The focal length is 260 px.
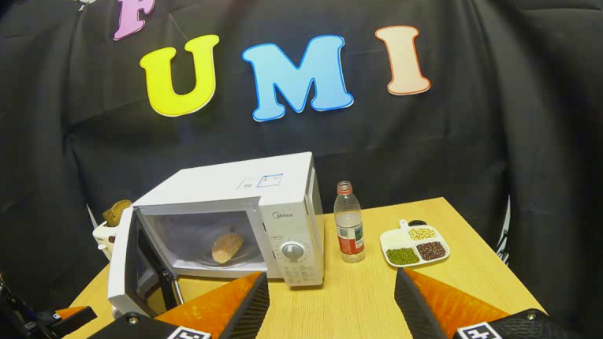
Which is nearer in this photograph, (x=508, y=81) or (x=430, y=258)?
(x=430, y=258)

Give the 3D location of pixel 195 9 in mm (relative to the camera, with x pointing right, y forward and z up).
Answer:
(-429, 716, 684)

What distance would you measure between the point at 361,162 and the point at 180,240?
629 mm

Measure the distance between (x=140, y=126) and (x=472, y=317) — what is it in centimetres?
108.6

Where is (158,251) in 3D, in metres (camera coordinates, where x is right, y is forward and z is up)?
(-0.350, 0.507, -0.218)

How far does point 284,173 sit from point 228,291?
43.7 centimetres

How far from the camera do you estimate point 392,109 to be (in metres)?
0.790

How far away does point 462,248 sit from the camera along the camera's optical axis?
0.483 meters

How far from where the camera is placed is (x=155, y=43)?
0.752 m

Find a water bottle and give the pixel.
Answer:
(348, 221)

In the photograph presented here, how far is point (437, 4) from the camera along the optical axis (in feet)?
2.166

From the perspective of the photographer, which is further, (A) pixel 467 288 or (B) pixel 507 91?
(B) pixel 507 91

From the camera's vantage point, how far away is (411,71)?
29.49 inches

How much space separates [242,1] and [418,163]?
3.059 feet

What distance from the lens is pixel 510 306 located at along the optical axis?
0.881ft

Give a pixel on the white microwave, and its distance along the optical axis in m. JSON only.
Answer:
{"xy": [264, 195], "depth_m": 0.436}

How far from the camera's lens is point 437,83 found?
744 mm

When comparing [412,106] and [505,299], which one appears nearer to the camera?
[505,299]

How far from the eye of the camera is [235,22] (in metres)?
0.738
